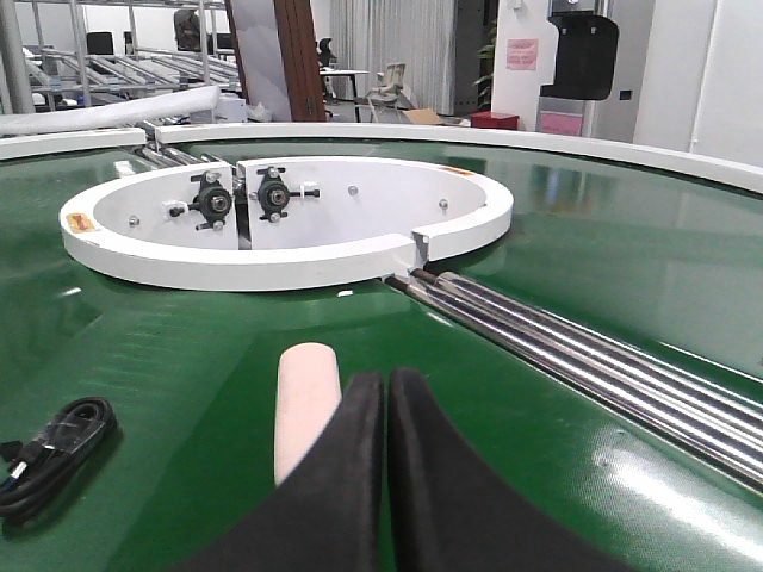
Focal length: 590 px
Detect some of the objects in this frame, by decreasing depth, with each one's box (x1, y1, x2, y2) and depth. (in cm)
1. metal rod: [404, 273, 763, 489], 41.9 cm
2. black plastic part: [0, 441, 23, 462], 37.1 cm

